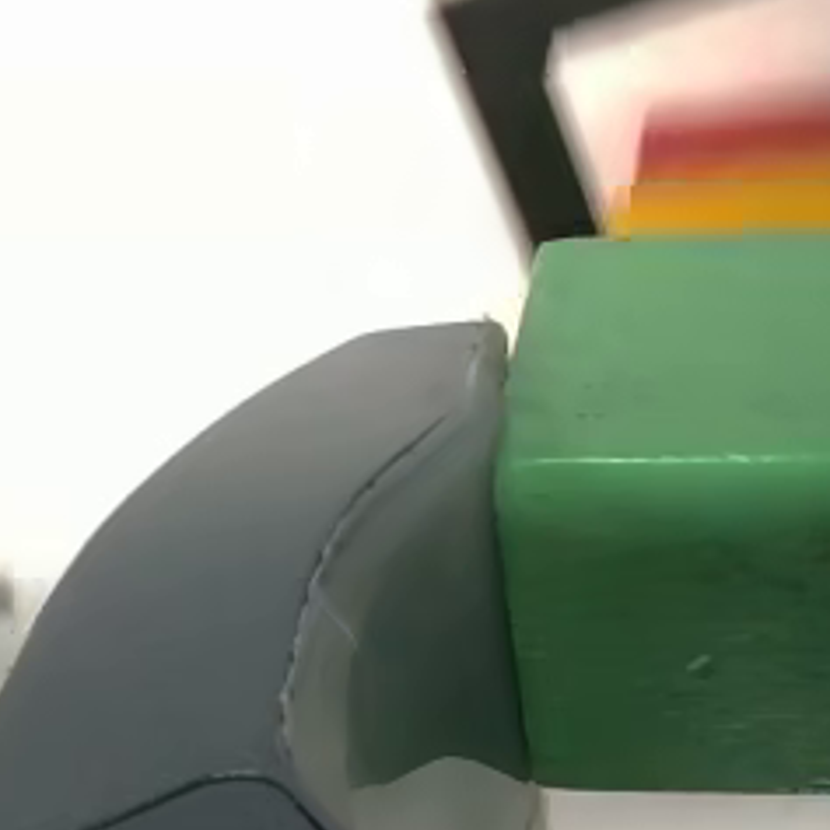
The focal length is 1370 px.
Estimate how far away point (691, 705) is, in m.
0.116
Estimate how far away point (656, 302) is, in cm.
12.4
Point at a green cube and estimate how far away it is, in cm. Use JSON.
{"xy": [747, 474], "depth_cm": 10.4}
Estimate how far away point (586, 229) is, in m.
0.279
